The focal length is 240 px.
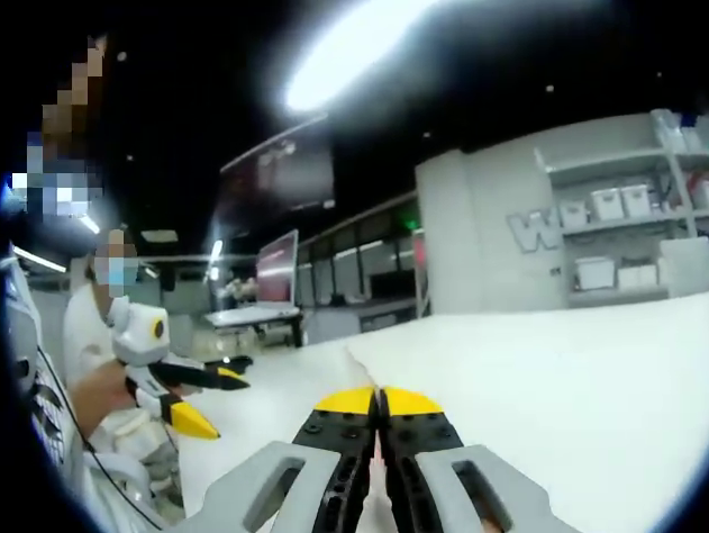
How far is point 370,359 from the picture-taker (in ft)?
1.928

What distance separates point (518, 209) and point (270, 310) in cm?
262.1

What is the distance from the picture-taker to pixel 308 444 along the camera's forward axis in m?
0.060

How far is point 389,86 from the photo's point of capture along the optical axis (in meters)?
1.950

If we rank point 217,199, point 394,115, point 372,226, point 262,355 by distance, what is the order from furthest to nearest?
point 372,226, point 394,115, point 217,199, point 262,355

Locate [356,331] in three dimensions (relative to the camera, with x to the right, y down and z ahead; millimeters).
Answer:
(20, 657, 2368)

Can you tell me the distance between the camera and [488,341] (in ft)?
1.888

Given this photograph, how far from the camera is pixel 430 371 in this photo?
43.7 centimetres

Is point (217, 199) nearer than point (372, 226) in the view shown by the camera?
Yes

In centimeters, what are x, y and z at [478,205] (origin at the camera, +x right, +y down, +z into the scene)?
(146.8, -75.1, 252.0)

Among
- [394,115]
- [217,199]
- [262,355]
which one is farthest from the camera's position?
[394,115]

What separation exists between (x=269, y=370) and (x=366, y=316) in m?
1.975

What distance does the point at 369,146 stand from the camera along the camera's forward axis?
2991 mm

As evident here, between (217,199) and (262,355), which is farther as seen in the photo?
(217,199)

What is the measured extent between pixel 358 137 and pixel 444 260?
6.326 feet

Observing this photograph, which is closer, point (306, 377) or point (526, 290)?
point (306, 377)

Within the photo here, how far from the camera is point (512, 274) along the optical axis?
7.162 ft

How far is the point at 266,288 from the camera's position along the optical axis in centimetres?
87.0

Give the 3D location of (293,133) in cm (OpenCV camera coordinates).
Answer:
(-22.4, -47.9, 74.3)

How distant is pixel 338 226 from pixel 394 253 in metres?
1.462

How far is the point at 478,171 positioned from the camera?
250.3 cm

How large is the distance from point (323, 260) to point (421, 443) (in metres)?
4.957

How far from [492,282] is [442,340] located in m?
2.094
